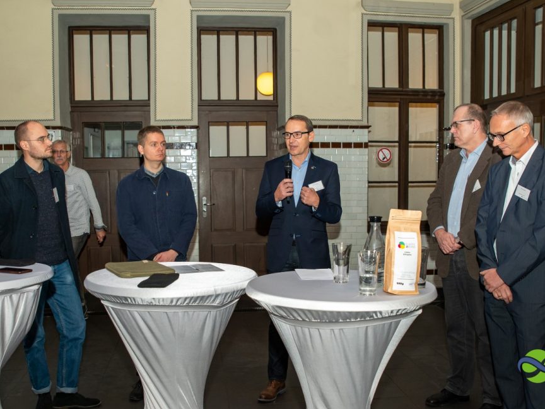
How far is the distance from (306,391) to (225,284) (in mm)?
545

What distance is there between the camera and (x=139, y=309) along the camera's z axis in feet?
7.57

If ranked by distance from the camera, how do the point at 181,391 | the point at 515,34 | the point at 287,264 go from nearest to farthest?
the point at 181,391, the point at 287,264, the point at 515,34

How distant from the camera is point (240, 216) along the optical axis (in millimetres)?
6286

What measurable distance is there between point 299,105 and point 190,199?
2.78m

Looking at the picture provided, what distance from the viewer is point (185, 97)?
19.5 feet

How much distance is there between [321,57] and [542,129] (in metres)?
2.36

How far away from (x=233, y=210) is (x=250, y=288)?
412cm

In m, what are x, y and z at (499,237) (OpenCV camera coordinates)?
(1.09, 0.16, 2.66)

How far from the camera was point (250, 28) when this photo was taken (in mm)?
6228

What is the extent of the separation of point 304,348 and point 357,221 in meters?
4.14

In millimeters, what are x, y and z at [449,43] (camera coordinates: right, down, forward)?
(1975, -1792, 6185)

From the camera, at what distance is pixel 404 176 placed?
6422 mm

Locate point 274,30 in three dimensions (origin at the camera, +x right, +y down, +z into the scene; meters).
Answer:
(0.02, -1.98, 6.28)

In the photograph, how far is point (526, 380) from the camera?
2.59 m

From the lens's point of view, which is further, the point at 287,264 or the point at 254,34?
the point at 254,34

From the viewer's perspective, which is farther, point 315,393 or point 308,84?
point 308,84

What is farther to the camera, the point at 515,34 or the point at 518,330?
the point at 515,34

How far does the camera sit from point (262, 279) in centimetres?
235

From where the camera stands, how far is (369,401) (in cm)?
222

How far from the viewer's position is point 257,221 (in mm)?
6252

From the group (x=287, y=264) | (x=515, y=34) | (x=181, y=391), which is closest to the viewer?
(x=181, y=391)

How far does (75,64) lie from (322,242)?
4.21 meters
